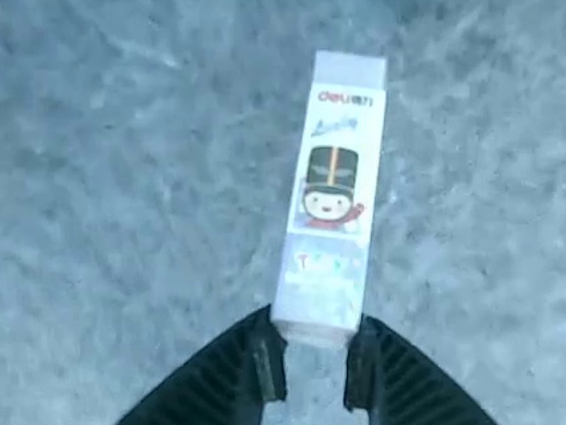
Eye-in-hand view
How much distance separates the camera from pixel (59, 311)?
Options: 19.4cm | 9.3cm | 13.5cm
19.4cm
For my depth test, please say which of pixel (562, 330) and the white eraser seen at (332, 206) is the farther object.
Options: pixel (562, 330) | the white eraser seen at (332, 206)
pixel (562, 330)
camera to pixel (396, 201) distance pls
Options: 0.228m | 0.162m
0.162m
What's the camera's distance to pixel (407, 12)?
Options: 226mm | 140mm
140mm
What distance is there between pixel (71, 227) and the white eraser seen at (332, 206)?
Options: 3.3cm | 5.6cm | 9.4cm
9.4cm
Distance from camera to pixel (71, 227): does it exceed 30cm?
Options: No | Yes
No
